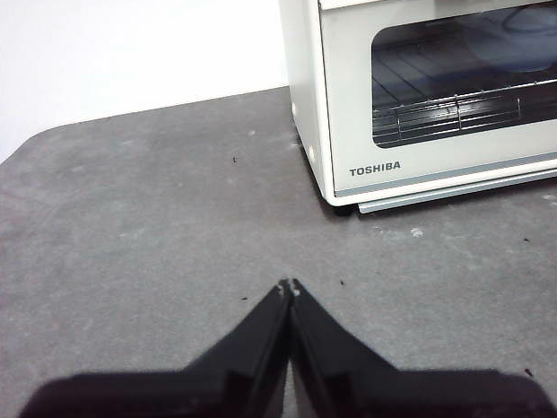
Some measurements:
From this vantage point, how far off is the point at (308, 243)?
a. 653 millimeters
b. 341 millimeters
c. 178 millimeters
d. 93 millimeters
b.
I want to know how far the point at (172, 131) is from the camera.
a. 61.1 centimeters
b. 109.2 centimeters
a.
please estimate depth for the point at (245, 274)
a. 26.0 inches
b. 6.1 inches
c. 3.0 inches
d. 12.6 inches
d.
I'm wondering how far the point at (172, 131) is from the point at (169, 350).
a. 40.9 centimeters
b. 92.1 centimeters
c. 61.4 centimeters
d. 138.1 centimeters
a.
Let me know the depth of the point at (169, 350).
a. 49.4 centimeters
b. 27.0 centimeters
b.
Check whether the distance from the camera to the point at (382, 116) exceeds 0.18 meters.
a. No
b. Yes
b.
